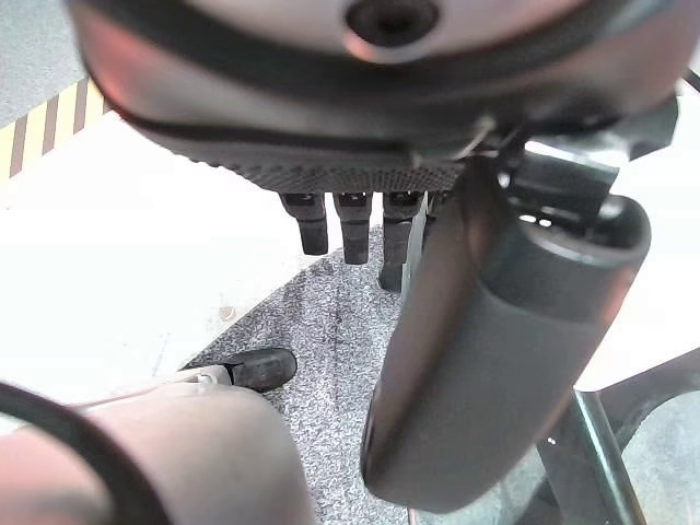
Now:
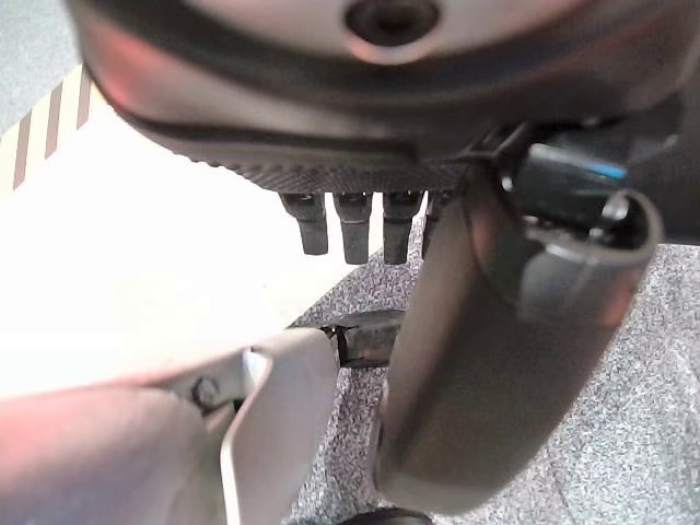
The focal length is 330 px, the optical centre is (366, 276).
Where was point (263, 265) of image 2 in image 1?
[160, 319]
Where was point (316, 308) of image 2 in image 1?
[207, 351]
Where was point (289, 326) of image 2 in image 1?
[184, 368]
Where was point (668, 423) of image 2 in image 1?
hidden
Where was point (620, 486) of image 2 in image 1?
hidden
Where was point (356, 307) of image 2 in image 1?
[240, 348]
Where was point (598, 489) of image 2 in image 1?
hidden
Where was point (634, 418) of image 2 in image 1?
hidden
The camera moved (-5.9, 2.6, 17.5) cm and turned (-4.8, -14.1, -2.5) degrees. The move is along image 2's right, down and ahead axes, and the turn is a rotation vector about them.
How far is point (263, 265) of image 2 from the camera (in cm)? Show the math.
In image 1: (160, 319)
Lens distortion: small
With the camera's turn undone = (160, 319) rotated by (4.8, 14.1, 2.5) degrees = (260, 282)
Shift in y = 282 - 265 = 17 px
Pixels from centre = 282 - 276 = 6 px
Depth = (focal length * move down - pixels from centre * move ahead) / shift = (330 * 2.6 - 6 * 17.5) / 17 = (858 - 105) / 17 = 753 / 17 = 44.3 cm
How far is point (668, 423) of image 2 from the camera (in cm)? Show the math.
In image 1: hidden, so can't triangulate
Estimated depth: about 42.3 cm
